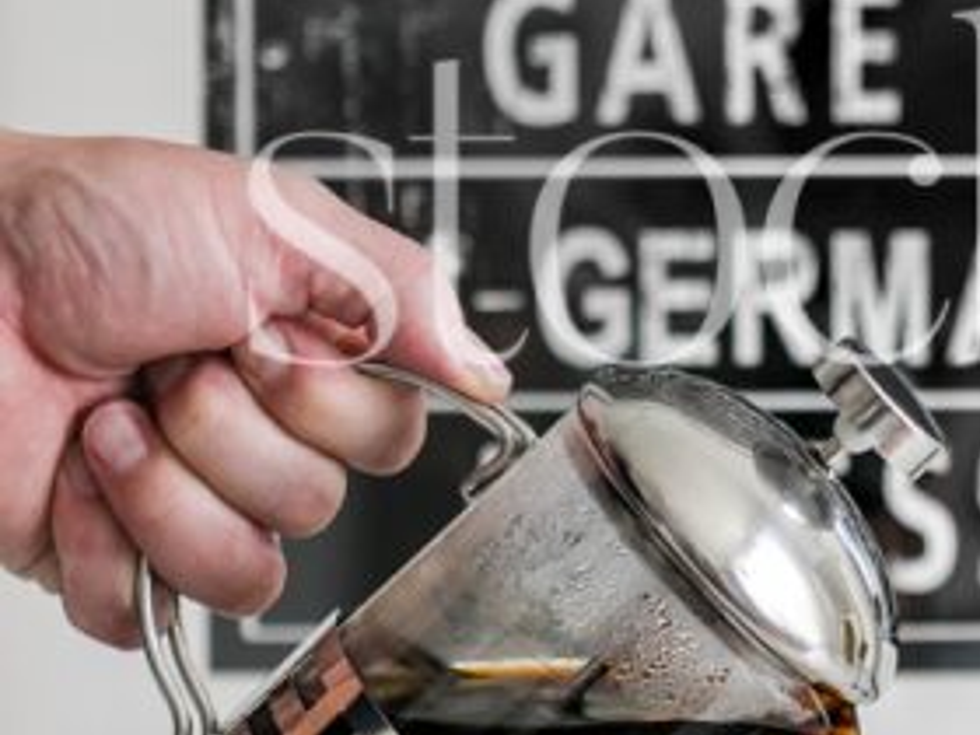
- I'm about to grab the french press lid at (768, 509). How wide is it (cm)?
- 7.1 cm
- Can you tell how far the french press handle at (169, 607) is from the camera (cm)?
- I'd estimate 103.2 cm.
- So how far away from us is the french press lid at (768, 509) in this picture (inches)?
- It's 36.2 in away.
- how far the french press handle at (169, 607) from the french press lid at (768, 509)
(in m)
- About 0.173 m.
